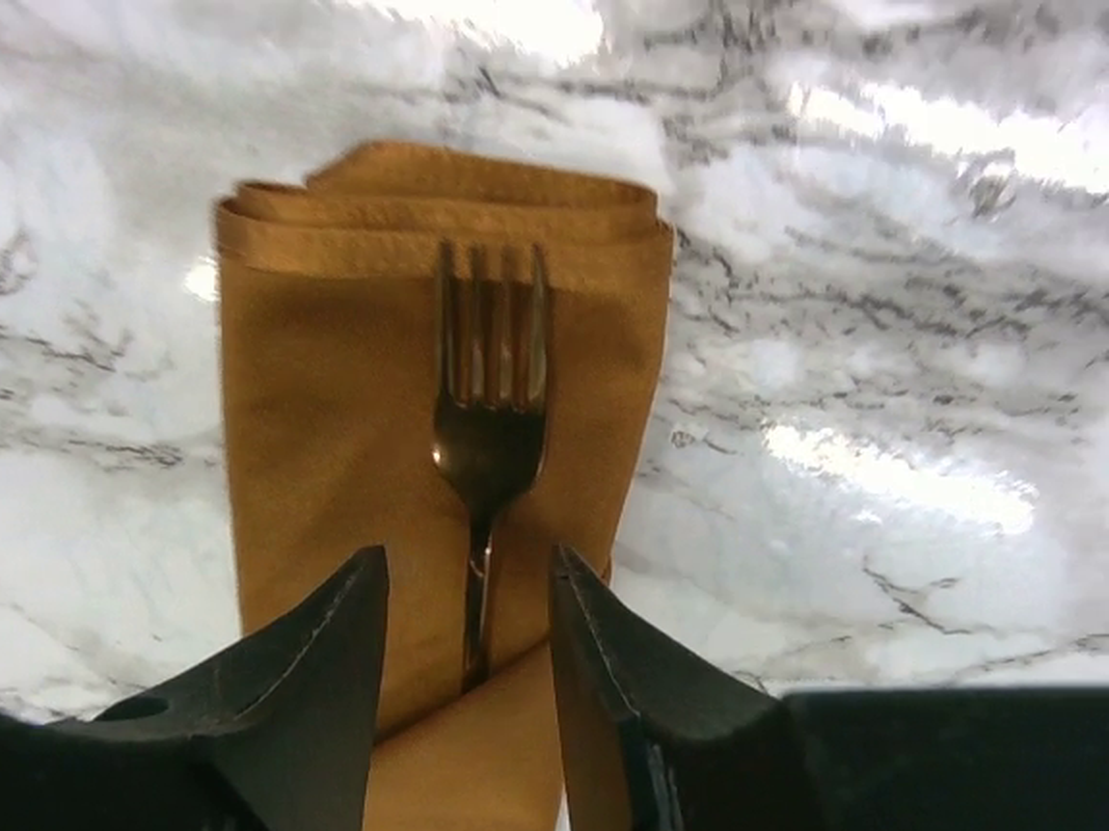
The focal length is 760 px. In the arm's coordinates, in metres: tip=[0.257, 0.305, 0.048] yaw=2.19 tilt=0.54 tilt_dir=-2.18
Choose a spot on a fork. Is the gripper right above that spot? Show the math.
Fork: pixel (488, 419)
Where the gripper would land: (483, 531)
Error right in the image ≈ 0.003 m
Error up in the image ≈ 0.028 m
Image right, in the arm's axes = (cos(yaw), sin(yaw)) = (cos(2.19), sin(2.19)) = (-0.580, 0.814)
Image up, in the arm's axes = (-sin(yaw), cos(yaw)) = (-0.814, -0.580)
Move = error right · image right + error up · image up = 0.003 · (-0.580, 0.814) + 0.028 · (-0.814, -0.580) = (-0.025, -0.014) m
Goal = tip + move = (0.257, 0.305) + (-0.025, -0.014) = (0.232, 0.291) m
Distance to move = √((-0.025)² + (-0.014)²) = 0.029 m
Lined up (within 0.02 m)? 0.029 ≥ 0.02, so no
